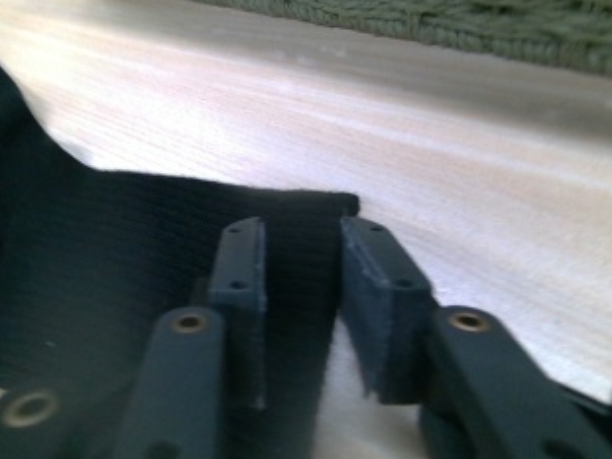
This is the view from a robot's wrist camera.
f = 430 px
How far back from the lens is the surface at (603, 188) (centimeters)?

about 11.5 centimeters

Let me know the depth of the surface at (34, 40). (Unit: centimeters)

about 19.1 centimeters

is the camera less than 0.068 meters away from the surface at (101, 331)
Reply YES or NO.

NO

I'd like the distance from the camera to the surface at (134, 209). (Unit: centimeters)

about 11.4 centimeters

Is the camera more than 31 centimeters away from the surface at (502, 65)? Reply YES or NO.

NO

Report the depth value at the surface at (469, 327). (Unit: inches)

about 2.7 inches

